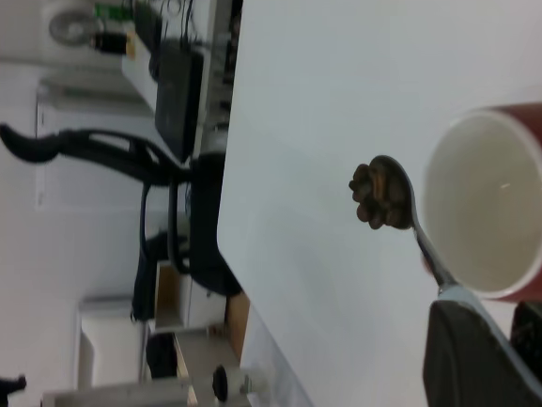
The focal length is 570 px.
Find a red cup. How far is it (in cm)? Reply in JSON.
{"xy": [498, 190], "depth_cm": 25.5}
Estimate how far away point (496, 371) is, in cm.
9.4
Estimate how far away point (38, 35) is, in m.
2.541
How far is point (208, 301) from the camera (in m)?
2.720
